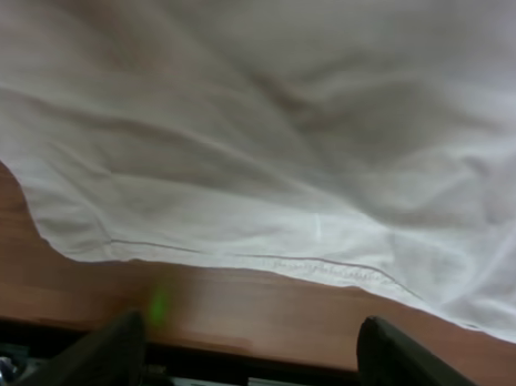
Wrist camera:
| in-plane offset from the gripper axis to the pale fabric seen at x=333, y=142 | right 3 centimeters and up 3 centimeters |
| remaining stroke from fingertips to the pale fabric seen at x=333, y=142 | 7 centimeters |
